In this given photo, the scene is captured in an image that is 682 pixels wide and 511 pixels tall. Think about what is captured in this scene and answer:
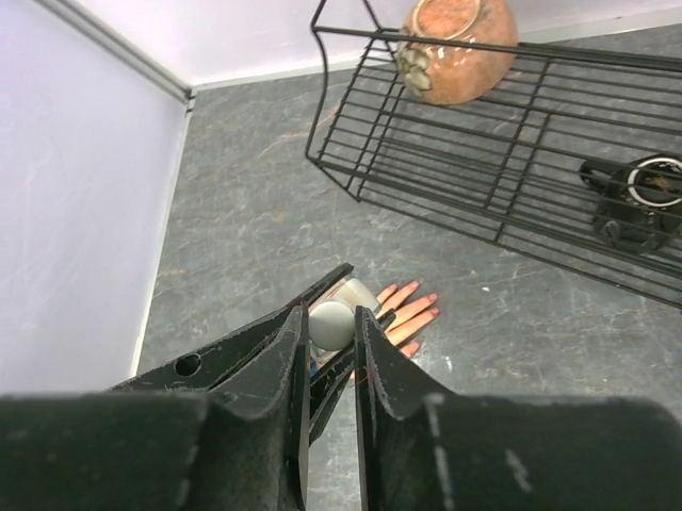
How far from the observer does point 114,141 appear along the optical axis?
2.574 feet

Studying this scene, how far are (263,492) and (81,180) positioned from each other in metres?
0.82

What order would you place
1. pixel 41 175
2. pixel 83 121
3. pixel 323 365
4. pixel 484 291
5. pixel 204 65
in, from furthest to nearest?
pixel 204 65 > pixel 83 121 > pixel 41 175 > pixel 484 291 > pixel 323 365

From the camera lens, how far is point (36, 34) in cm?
65.7

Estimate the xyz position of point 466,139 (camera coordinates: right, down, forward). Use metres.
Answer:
(0.180, -0.165, 0.588)

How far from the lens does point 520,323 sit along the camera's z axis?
20.33 inches

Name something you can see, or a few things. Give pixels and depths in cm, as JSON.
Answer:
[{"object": "brown jar", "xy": [458, 52], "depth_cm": 41.0}, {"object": "black pot", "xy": [639, 197], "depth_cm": 37.9}, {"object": "basket", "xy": [480, 160], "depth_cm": 57.4}]

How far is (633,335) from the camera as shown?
464 millimetres

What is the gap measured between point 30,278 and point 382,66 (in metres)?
0.67

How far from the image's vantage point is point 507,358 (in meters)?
0.52

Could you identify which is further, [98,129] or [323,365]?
[98,129]

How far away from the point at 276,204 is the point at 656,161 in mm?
522

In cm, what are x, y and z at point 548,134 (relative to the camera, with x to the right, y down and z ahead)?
(27.5, -16.0, 54.3)

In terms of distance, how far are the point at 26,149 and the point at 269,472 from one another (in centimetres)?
78.3

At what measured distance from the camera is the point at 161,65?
2.725ft

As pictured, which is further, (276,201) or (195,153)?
(195,153)

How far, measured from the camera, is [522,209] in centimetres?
53.7

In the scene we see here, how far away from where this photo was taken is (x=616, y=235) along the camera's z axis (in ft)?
1.50
